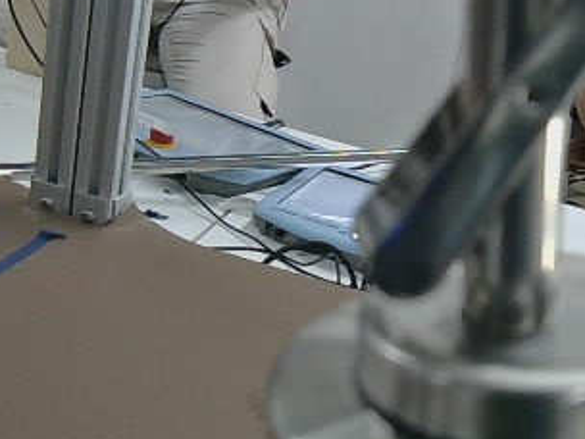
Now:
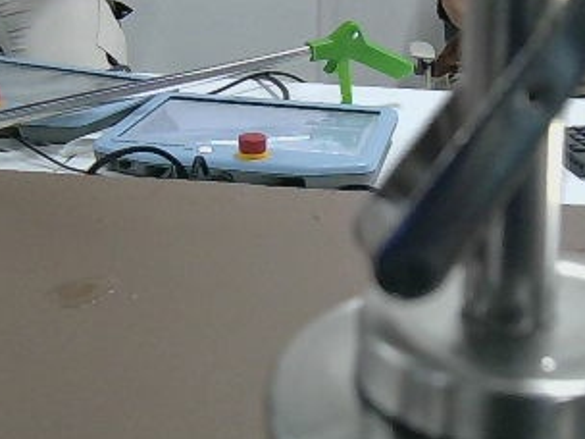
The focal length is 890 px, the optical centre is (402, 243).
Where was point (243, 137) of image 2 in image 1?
hidden
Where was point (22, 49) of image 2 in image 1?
[183, 79]
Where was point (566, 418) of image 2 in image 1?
moved
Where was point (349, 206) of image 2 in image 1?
hidden
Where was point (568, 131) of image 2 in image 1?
out of view
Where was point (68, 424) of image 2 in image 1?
out of view
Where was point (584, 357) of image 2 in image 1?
moved
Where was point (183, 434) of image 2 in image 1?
out of view
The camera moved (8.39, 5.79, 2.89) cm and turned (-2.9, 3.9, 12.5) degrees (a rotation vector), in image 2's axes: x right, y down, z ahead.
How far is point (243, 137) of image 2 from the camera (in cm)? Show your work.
In image 1: hidden, so can't triangulate
Estimated depth ~ 89.1 cm
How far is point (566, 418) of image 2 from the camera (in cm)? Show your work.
In image 1: it moved, so can't triangulate
Estimated depth ~ 14.4 cm
